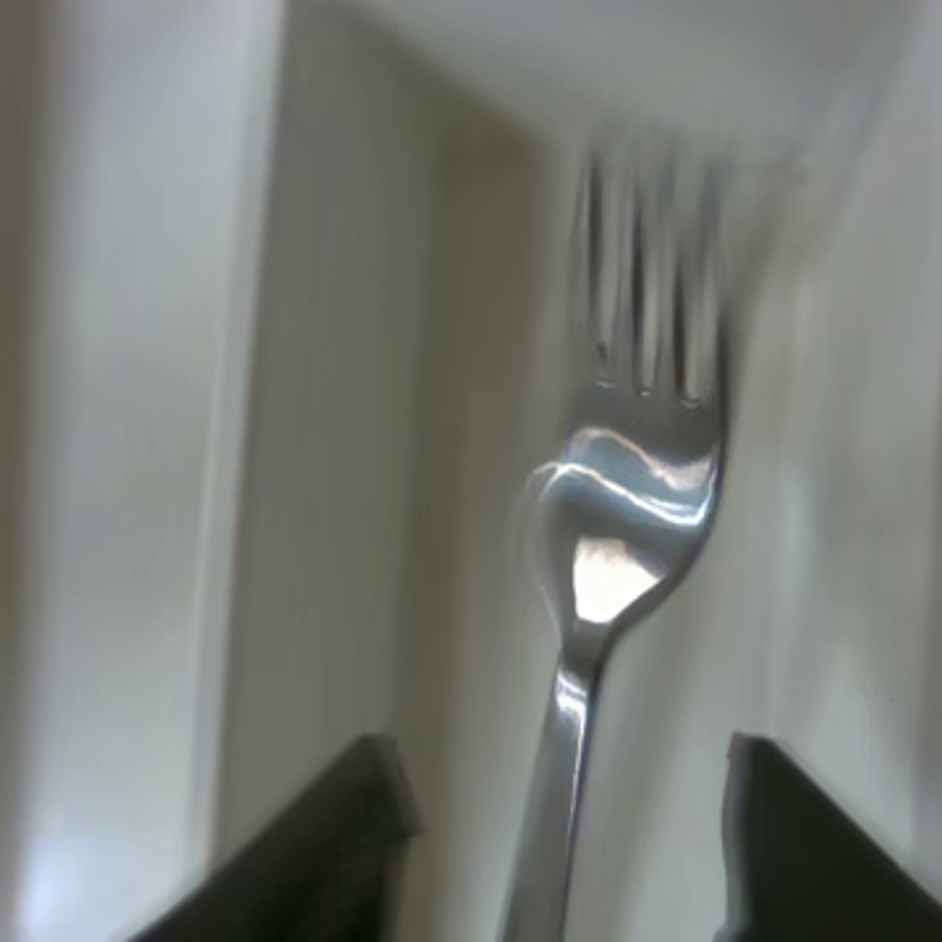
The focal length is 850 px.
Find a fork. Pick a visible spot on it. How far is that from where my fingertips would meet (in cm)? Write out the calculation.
Where the fingertips would meet: pixel (555, 779), depth ≈ 9.5 cm
Fork: pixel (626, 493), depth ≈ 16.5 cm
Forward = object depth - fingertip depth = 16.5 - 9.5 = 7.0 cm
Right of the fingertips ≈ 1.4 cm
Down from the fingertips ≈ -3.0 cm
Distance = √(forward² + right² + down²) = √(7.0² + 1.4² + (-3.0)²) = 7.7 cm
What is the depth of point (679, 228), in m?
0.162
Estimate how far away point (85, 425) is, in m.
0.181
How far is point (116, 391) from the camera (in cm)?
18.1
